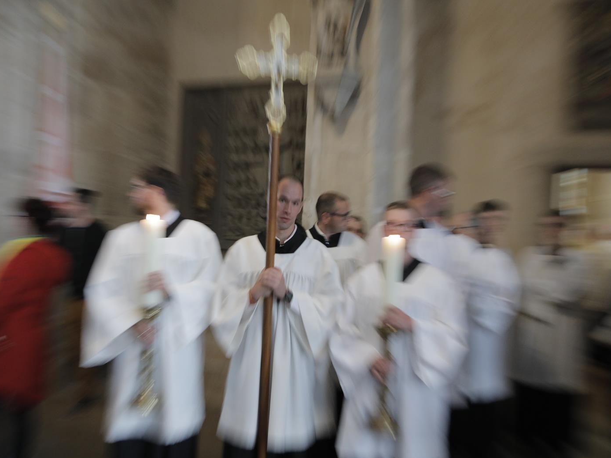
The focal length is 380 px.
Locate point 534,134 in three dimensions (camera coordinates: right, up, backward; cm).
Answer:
(242, 100, -419)

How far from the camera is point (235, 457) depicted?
6.36 ft

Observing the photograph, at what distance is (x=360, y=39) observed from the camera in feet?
13.8

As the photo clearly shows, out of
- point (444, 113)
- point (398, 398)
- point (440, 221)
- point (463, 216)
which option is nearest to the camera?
point (398, 398)

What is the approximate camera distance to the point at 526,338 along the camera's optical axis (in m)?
2.93

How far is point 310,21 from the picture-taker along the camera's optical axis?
20.6 feet

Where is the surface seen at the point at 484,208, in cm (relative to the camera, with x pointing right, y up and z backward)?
(130, 15, -288)

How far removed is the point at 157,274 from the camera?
1.72 meters

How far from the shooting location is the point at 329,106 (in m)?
4.50

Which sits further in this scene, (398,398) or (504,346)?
(504,346)

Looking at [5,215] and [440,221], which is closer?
[440,221]

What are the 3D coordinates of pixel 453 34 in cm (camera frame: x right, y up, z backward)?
(166, 219, -442)

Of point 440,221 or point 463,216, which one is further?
point 463,216

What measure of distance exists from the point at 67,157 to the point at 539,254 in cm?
506

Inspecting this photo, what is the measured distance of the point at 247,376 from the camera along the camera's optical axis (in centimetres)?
197

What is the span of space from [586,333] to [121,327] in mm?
3525

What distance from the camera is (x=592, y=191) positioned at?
4140mm

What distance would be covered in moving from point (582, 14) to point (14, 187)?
6145 mm

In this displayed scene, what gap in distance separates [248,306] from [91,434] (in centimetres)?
194

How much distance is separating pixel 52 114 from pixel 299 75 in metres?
3.86

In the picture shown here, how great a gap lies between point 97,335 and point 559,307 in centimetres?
305

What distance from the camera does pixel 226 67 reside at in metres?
6.62

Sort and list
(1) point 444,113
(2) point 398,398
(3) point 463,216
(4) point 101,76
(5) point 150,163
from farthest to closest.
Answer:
(5) point 150,163 → (4) point 101,76 → (1) point 444,113 → (3) point 463,216 → (2) point 398,398
